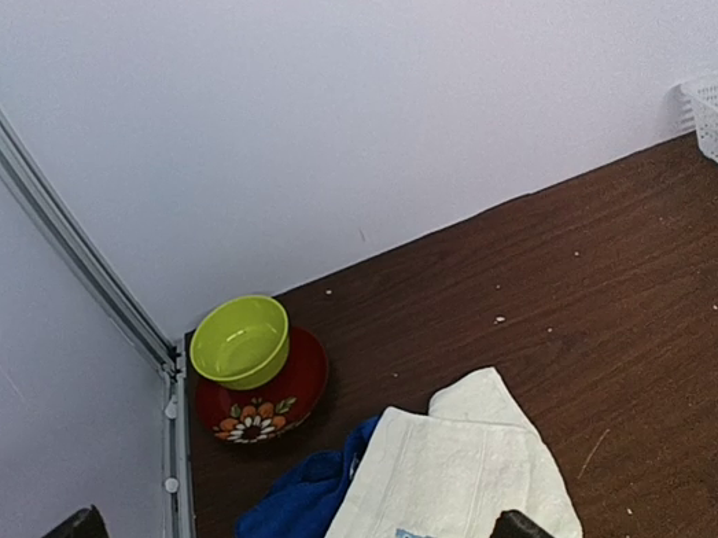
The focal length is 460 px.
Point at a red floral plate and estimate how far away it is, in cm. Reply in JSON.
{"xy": [256, 415], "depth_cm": 47.2}
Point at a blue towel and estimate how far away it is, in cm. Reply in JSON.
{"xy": [279, 534], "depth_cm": 34.4}
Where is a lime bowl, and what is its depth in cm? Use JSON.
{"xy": [240, 346], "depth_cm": 52.4}
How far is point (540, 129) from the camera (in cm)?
51.0
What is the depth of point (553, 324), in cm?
42.2
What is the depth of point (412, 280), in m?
0.538
